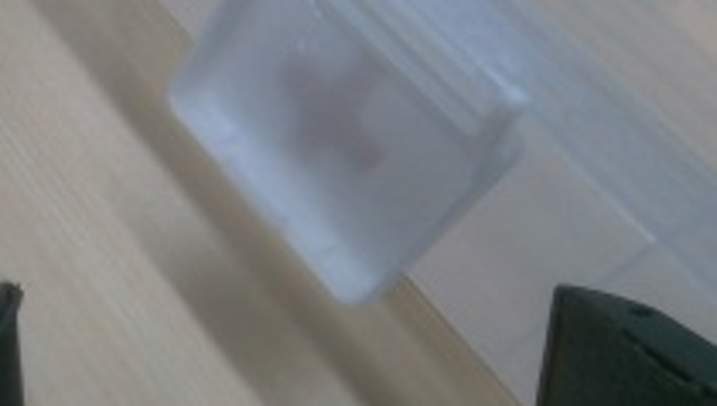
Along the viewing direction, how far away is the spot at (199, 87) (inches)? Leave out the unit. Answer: 6.7
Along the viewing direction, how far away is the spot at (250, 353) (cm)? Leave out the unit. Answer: 20.0
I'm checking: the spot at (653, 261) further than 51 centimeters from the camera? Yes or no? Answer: no
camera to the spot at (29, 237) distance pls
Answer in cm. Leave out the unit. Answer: 20.3
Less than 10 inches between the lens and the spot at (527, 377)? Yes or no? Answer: yes
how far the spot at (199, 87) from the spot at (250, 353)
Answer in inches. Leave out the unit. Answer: 2.9
